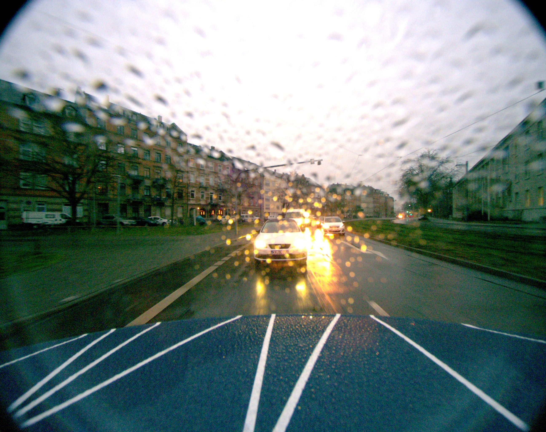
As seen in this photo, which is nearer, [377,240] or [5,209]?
[377,240]

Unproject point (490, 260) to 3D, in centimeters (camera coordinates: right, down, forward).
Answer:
(678, 133, 601)

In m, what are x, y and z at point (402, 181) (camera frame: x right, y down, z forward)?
(29.58, -8.48, 44.34)

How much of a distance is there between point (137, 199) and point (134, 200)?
22.9 inches

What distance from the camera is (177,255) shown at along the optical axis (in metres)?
8.44

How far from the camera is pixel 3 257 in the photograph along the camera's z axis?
24.0ft

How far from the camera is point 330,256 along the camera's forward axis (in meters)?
7.69

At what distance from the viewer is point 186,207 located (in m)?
42.4

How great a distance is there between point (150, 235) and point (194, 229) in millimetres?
7730

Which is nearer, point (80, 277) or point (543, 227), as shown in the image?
point (80, 277)

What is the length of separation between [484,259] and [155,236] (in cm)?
1776

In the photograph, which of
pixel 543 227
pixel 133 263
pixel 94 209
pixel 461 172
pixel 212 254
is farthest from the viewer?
pixel 461 172

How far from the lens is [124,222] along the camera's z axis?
2234 cm

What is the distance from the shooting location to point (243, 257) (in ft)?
26.4

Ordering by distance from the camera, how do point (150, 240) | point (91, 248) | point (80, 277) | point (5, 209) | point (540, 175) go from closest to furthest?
point (80, 277) < point (91, 248) < point (150, 240) < point (540, 175) < point (5, 209)

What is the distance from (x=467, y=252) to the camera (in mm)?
7140

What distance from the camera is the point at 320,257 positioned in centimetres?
762

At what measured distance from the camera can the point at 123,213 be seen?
1317 inches

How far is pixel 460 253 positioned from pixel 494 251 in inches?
71.1

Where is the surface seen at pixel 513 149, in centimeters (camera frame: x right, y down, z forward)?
(3297, -950, 2644)

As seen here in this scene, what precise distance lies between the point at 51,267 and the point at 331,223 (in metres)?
14.9

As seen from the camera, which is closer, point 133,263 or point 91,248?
point 133,263

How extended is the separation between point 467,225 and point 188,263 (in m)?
30.4
